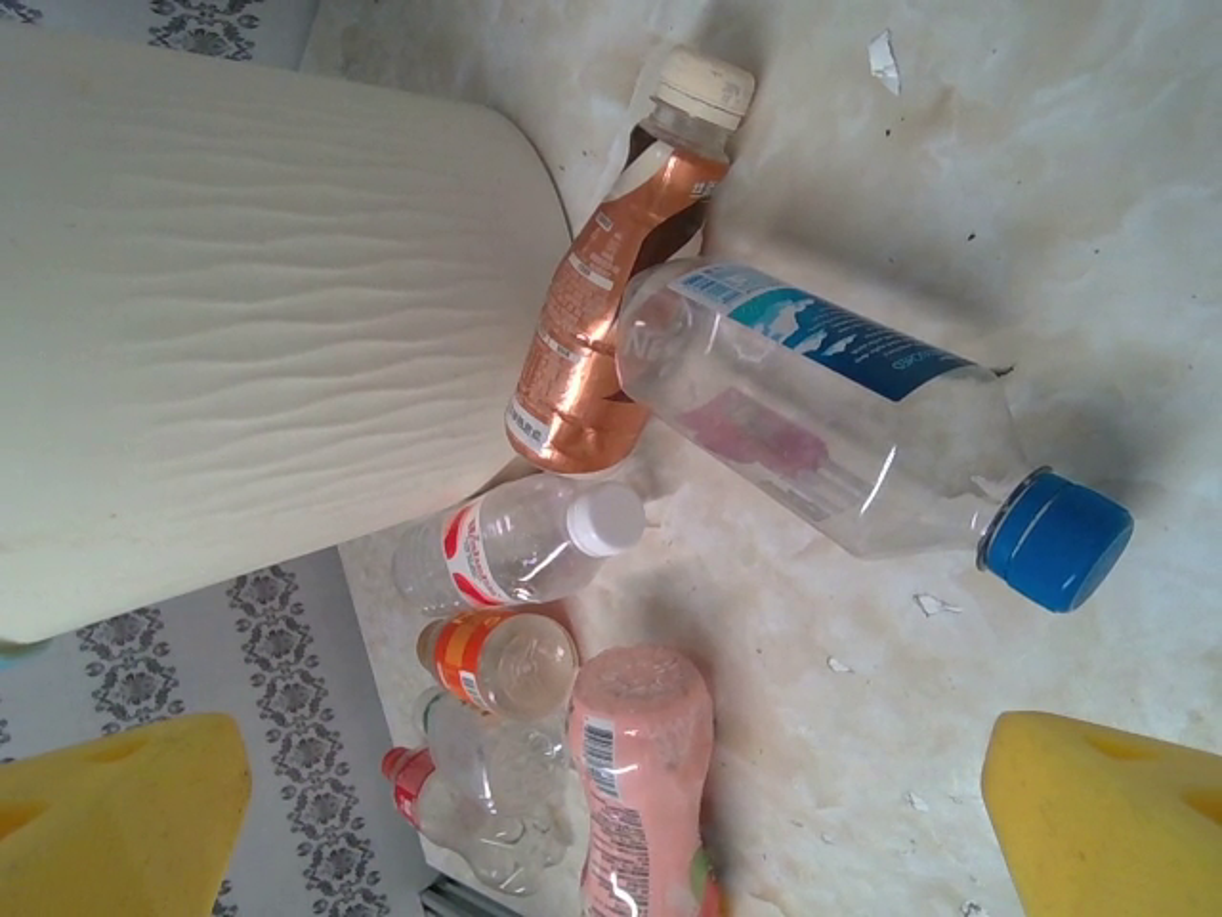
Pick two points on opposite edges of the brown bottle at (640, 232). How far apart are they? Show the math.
True size ≈ 16.0 cm
Opposite edges: (557, 471), (702, 56)
Size in pixels = √((702 − 557)² + (471 − 56)²) = 440 px
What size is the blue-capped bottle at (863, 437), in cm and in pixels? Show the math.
True size ≈ 16.2 cm
Opposite edges: (619, 333), (1123, 548)
Size in pixels = √((1123 − 619)² + (548 − 333)²) = 548 px
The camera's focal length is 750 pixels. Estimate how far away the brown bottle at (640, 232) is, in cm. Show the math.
Depth = focal length × true size ÷ size in pixels = 750 × 16.0 ÷ 440 = 27.3 cm
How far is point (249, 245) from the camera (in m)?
0.268
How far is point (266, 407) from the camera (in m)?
0.278
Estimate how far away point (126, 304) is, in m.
0.242
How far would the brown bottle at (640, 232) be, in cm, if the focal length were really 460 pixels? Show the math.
Depth = focal length × true size ÷ size in pixels = 460 × 16.0 ÷ 440 = 16.7 cm
